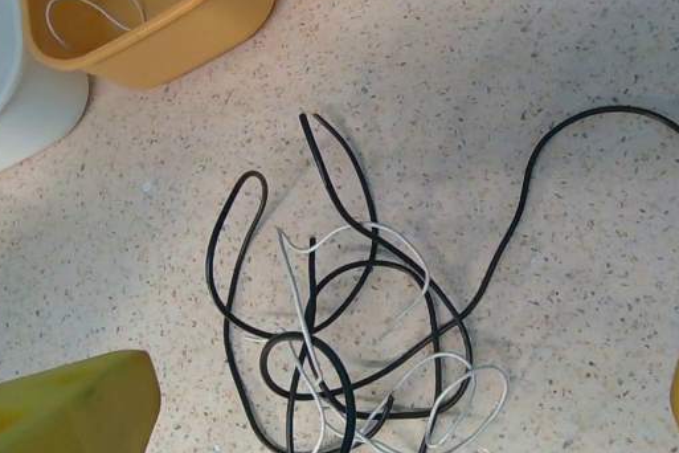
The lateral shift required before the jaws line up with the white bin @ 31,102 is 0.251 metres to the left.
In this image, the depth of the white bin @ 31,102 is roughly 0.339 metres.
